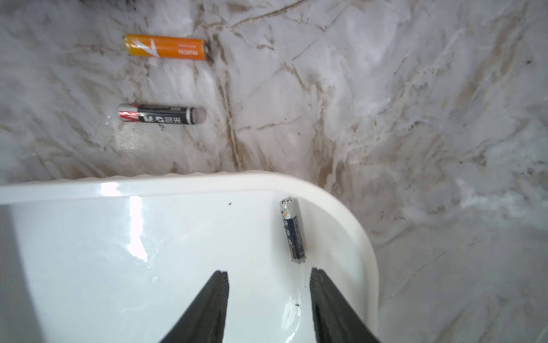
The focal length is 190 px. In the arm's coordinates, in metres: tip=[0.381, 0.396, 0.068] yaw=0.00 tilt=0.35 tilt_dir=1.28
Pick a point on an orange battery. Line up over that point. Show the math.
Orange battery: at (141, 45)
Going straight down, the gripper lands at: (265, 239)
Error right in the image ≈ -0.070 m
Error up in the image ≈ 0.112 m
Image right, in the arm's axes = (cos(yaw), sin(yaw)) = (cos(0.00), sin(0.00)) = (1.000, 0.000)
Image up, in the arm's axes = (-sin(yaw), cos(yaw)) = (0.000, 1.000)
Move = error right · image right + error up · image up = -0.070 · (1.000, 0.000) + 0.112 · (0.000, 1.000) = (-0.070, 0.112) m
New position = tip + move = (0.381, 0.396) + (-0.070, 0.112) = (0.311, 0.508) m
Distance to move = √((-0.070)² + 0.112²) = 0.132 m
Lined up already (within 0.02 m)? 0.132 ≥ 0.02, so no
